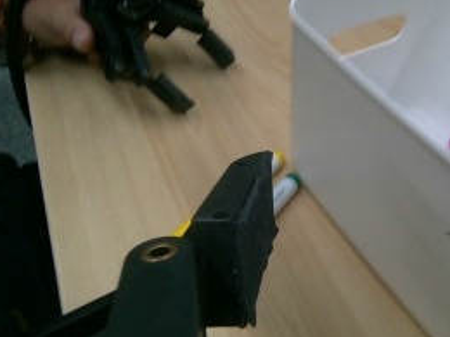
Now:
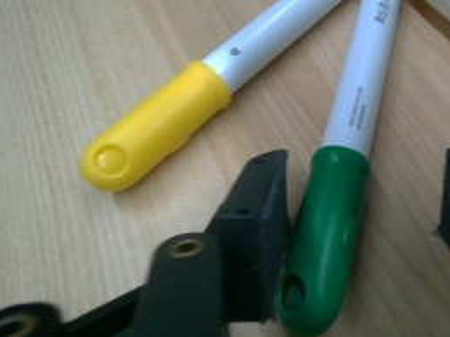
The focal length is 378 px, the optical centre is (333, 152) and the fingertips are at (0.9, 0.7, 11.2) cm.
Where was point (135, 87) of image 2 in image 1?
[161, 223]
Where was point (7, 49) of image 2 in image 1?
[95, 198]
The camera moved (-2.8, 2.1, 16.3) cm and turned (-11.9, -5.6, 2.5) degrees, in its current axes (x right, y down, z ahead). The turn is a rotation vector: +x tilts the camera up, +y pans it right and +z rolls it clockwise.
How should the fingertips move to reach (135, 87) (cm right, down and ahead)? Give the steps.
Match in image 1: (161, 223)
Lens distortion: small
With the camera's turn undone = (161, 223) rotated by (11.9, 5.6, -2.5) degrees = (208, 149)
Parallax in x = 208 - 135 = 73 px
Pixels from centre = 208 - 333 = -125 px
Depth = (focal length * move right - pixels from centre * move ahead) / parallax = (378 * (-2.8) - (-125) * 16.3) / 73 = (-1058.4 - (-2037.5)) / 73 = 979.1 / 73 = 13.4 cm
Right of the camera = (x - centre x) * depth / focal length = (135 - 333) * 13.4 / 378 = -7.0 cm
Down from the camera = (y - centre y) * depth / focal length = (87 - 152) * 13.4 / 378 = -2.3 cm
Offset = (right, down, depth) - fingertips = (-7.0, -2.3, 13.4) - (0.9, 0.7, 11.2) = (-7.9, -3.0, 2.2) cm
If I closed now, would that point be between the fingertips? no
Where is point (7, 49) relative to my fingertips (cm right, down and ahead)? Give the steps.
Match in image 1: (95, 198)
Lens distortion: small
With the camera's turn undone = (95, 198) rotated by (11.9, 5.6, -2.5) degrees = (145, 128)
Parallax in x = 145 - 7 = 138 px
Pixels from centre = 145 - 333 = -188 px
Depth = (focal length * move right - pixels from centre * move ahead) / parallax = (378 * (-2.8) - (-188) * 16.3) / 138 = (-1058.4 - (-3064.4)) / 138 = 2006 / 138 = 14.5 cm
Right of the camera = (x - centre x) * depth / focal length = (7 - 333) * 14.5 / 378 = -12.5 cm
Down from the camera = (y - centre y) * depth / focal length = (49 - 152) * 14.5 / 378 = -4.0 cm
Offset = (right, down, depth) - fingertips = (-12.5, -4.0, 14.5) - (0.9, 0.7, 11.2) = (-13.4, -4.7, 3.3) cm
If I closed now, would that point be between the fingertips? no
